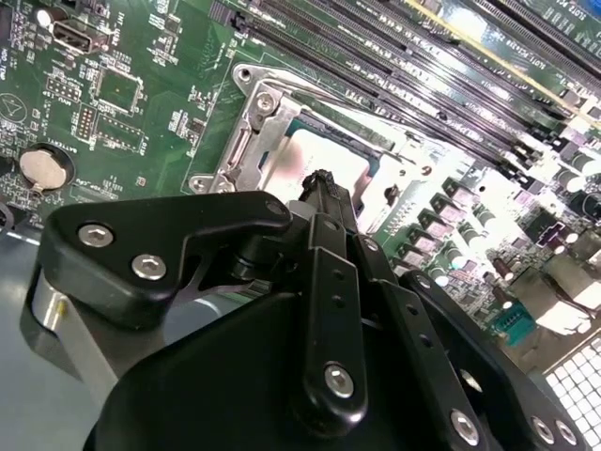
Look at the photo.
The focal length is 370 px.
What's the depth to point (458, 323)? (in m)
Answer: 0.108
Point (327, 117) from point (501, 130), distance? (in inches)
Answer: 3.1
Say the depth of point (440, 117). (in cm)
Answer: 16.4
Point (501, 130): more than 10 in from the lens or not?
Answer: no
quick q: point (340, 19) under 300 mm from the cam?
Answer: yes
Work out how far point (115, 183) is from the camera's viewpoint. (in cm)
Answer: 18.1
